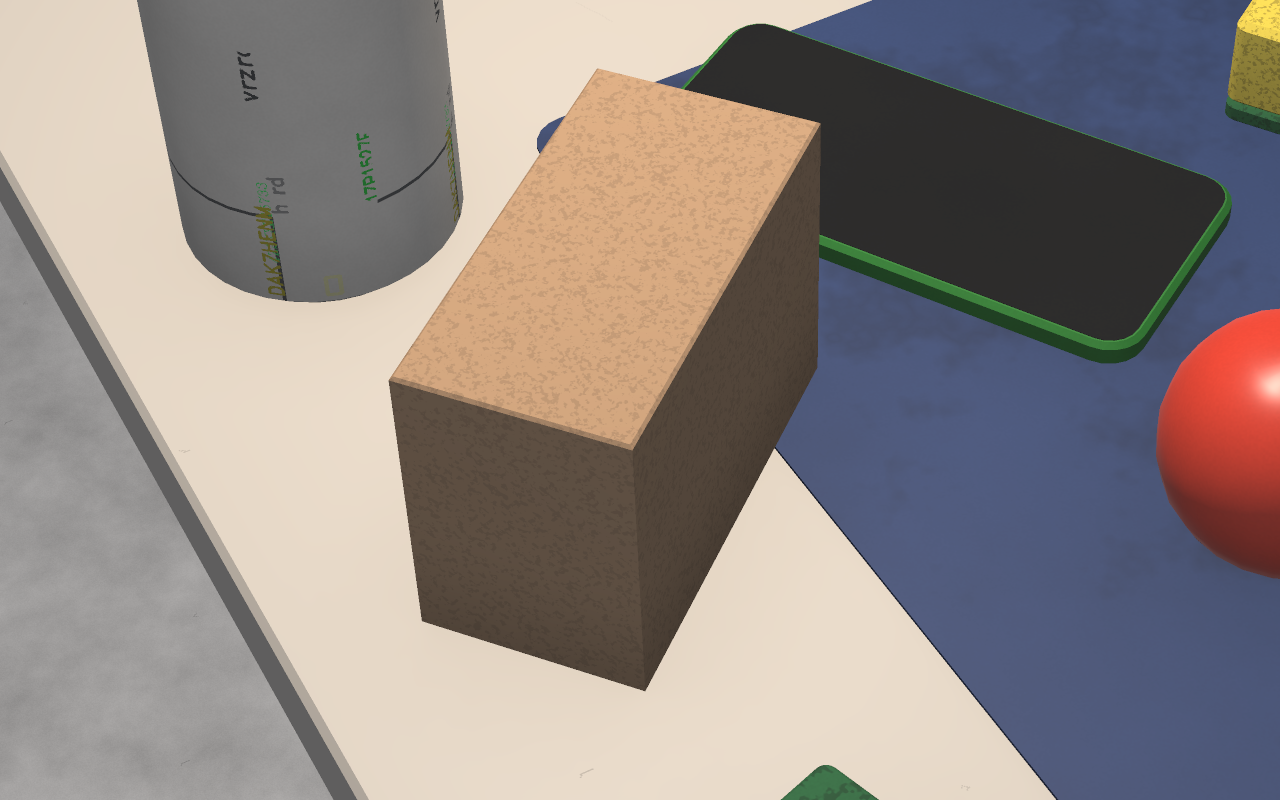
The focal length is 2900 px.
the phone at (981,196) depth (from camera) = 0.80 metres.
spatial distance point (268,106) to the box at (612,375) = 0.14 metres.
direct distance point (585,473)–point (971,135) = 0.22 metres.
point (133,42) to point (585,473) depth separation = 0.23 metres.
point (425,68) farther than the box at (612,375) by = 0.11 metres.
